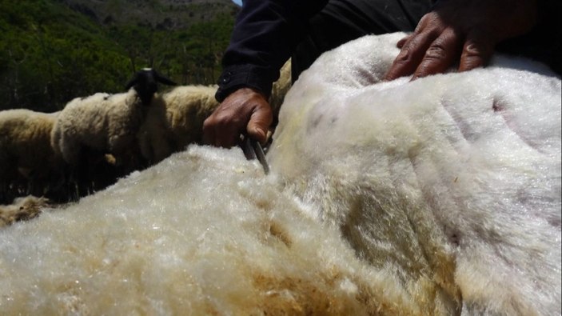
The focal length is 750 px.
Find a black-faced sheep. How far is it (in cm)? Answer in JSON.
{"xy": [190, 116], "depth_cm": 343.8}
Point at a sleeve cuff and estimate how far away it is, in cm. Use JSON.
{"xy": [245, 80], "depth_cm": 123.3}
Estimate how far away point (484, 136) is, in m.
0.800
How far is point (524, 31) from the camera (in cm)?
97.6
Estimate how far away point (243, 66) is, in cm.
126.0
